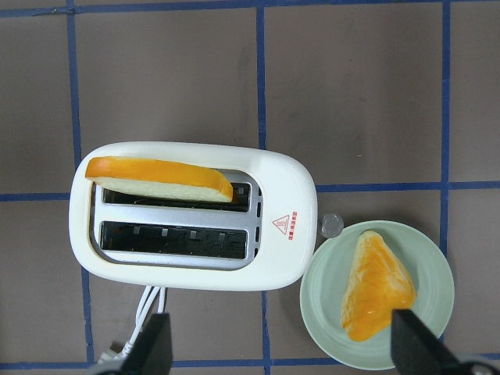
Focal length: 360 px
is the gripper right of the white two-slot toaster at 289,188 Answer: no
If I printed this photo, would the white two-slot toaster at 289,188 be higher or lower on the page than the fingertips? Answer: The white two-slot toaster at 289,188 is higher in the photo.
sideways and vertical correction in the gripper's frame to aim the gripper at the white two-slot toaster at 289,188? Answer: It's 0.8 in right and 1.5 in up.
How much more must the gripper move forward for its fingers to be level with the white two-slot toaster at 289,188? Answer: It's 6.4 in.
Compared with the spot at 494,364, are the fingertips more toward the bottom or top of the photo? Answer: The fingertips are nearer the top of the photo than the spot at 494,364.
